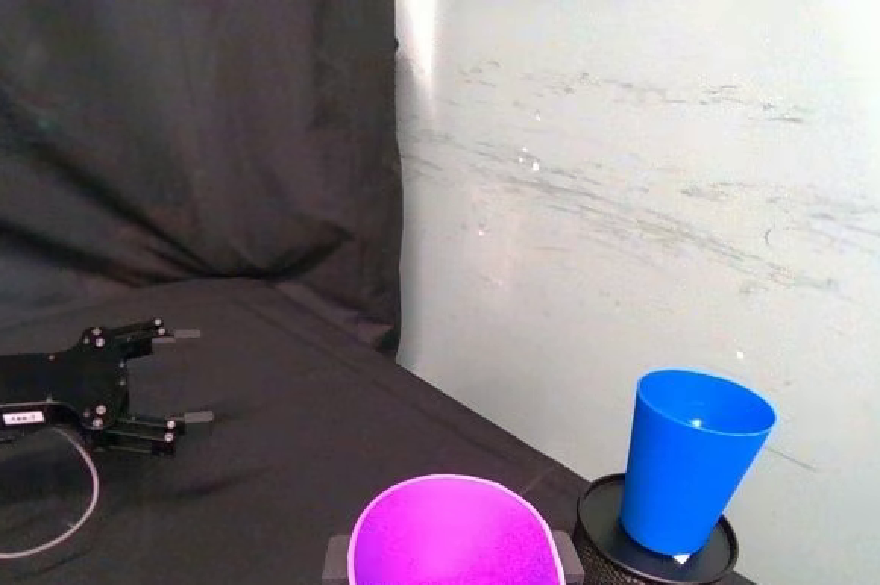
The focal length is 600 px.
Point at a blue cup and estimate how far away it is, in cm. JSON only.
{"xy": [685, 491], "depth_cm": 28.2}
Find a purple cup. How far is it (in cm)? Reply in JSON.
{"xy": [455, 567], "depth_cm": 17.1}
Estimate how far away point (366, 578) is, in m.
0.159
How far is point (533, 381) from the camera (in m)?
0.897
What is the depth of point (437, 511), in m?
0.166
